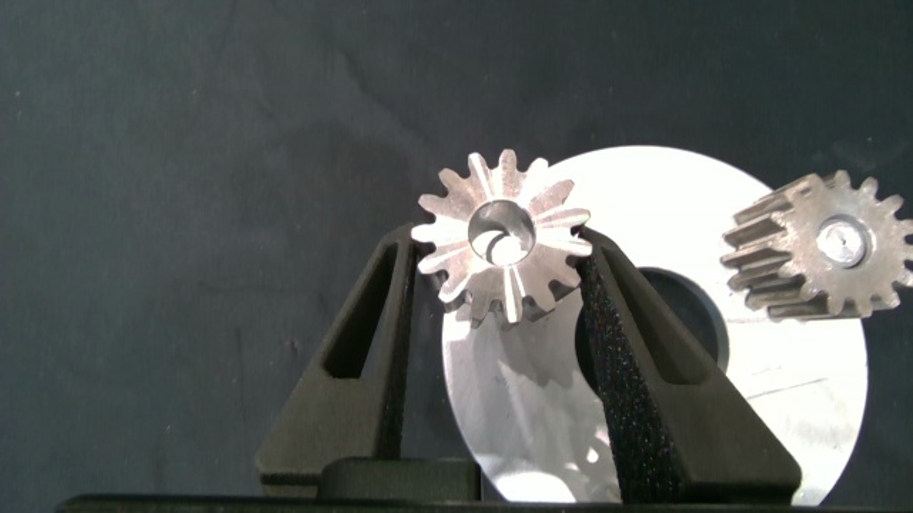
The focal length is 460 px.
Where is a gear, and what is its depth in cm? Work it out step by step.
Pixel: (816, 237)
Edges: (817, 175), (817, 318)
Span in pixels = 318 - 175 = 143 px
Actual span ~ 4.1 cm
Depth = focal length * actual span / span in pixels = 460 * 4.1 / 143 = 13.2 cm
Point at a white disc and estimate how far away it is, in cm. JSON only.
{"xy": [664, 194], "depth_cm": 16.1}
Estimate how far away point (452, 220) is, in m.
0.109
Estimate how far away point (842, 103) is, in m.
0.173
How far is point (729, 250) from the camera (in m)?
0.157
